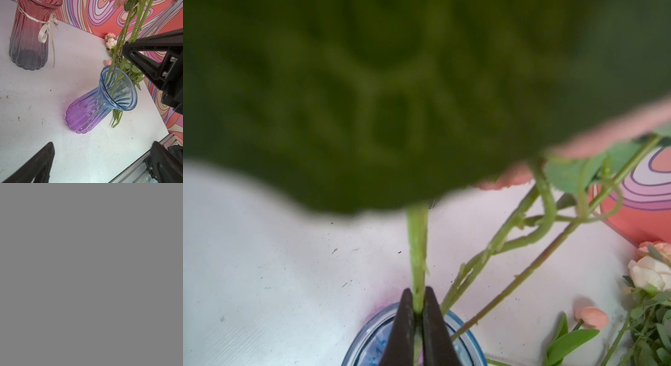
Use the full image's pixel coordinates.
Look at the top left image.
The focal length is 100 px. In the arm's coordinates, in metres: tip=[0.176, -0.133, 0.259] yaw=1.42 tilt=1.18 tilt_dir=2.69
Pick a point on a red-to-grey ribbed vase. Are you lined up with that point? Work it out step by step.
Red-to-grey ribbed vase: at (29, 34)
Where the gripper would land if lowered straight down: (44, 161)
Gap right in the picture: about -0.128 m
Gap up in the picture: about 0.238 m
Picture right, in the arm's axes = (cos(yaw), sin(yaw)) = (cos(1.42), sin(1.42)) = (0.150, 0.989)
Picture up, in the arm's axes = (-sin(yaw), cos(yaw)) = (-0.989, 0.150)
Move = gap right * picture right + gap up * picture up = -0.128 * (0.150, 0.989) + 0.238 * (-0.989, 0.150) = (-0.255, -0.091) m
Goal = tip + move = (0.176, -0.133) + (-0.255, -0.091) = (-0.079, -0.224) m
Distance to move = sqrt((-0.255)^2 + (-0.091)^2) = 0.271 m
Lined up (within 0.02 m)? 0.271 >= 0.02, so no
